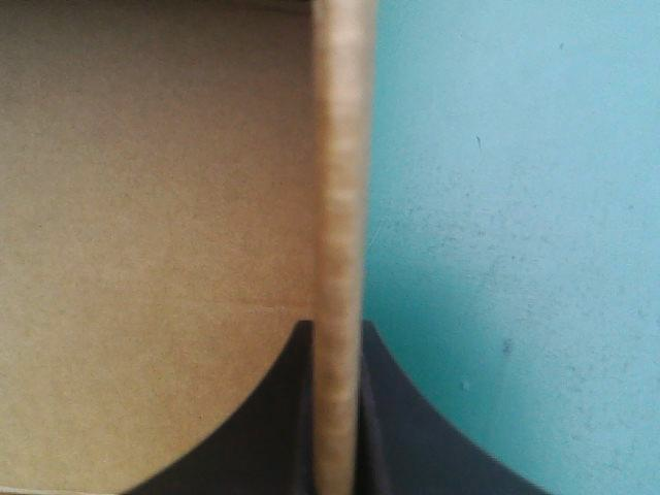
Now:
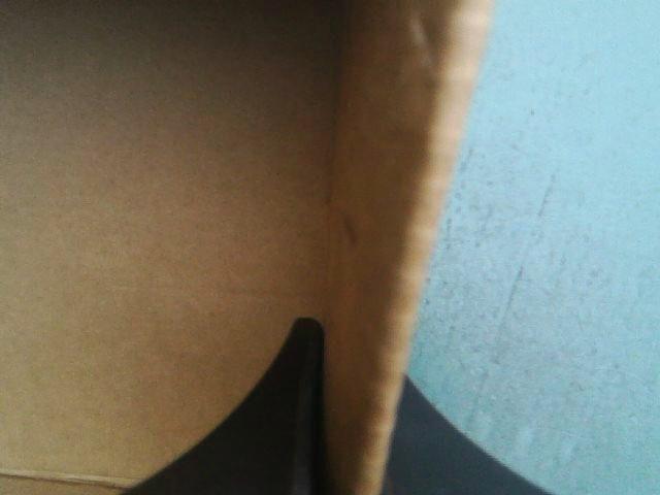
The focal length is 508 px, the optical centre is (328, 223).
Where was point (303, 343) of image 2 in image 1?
on the gripper
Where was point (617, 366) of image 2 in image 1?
hidden
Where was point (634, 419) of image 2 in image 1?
hidden
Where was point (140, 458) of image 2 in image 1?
out of view
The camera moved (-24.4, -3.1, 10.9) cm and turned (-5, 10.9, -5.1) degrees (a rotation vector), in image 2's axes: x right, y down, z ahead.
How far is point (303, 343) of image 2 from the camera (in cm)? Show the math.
Match in image 1: it moves with the camera, so can't triangulate
Depth ~ 10.4 cm
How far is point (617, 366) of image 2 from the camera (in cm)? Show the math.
Match in image 1: hidden, so can't triangulate
Depth ~ 26.2 cm
